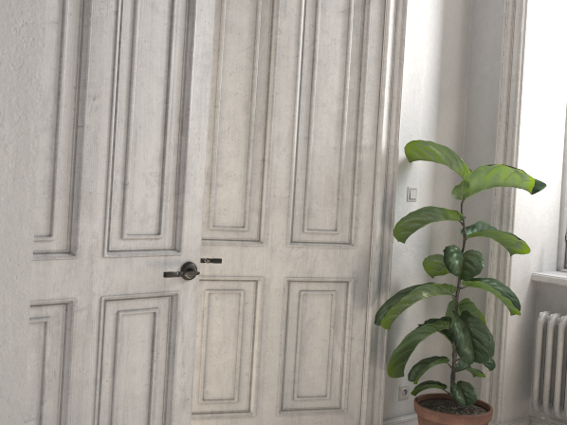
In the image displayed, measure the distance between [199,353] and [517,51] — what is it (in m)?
2.33

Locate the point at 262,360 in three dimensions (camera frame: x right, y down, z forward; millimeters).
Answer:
(-107, 734, 4237)

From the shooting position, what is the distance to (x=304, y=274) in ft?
14.0

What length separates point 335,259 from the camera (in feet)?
14.2

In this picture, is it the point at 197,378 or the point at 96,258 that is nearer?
the point at 96,258

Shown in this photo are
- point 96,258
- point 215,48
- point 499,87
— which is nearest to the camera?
point 96,258

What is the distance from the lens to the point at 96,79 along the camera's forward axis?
3263 mm

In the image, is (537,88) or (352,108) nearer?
(352,108)

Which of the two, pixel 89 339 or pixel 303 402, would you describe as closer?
pixel 89 339

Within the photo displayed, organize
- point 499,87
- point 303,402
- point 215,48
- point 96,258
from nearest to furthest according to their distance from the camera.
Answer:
point 96,258 < point 215,48 < point 303,402 < point 499,87

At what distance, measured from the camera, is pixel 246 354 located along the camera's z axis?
4231 mm

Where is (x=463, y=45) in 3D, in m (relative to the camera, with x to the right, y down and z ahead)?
(1.02, -0.95, 4.74)

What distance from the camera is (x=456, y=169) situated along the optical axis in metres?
4.28

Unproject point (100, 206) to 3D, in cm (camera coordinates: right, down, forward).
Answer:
(-73, -3, 332)

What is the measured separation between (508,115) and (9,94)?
107 inches

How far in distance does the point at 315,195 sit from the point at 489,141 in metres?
1.11

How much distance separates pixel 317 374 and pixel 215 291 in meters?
0.70

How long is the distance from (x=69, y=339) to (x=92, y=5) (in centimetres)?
130

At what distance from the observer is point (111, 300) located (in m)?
3.42

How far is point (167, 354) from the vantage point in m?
3.62

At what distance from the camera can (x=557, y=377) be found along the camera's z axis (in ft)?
14.7

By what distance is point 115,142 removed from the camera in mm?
3360

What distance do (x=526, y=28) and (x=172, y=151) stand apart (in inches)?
84.9
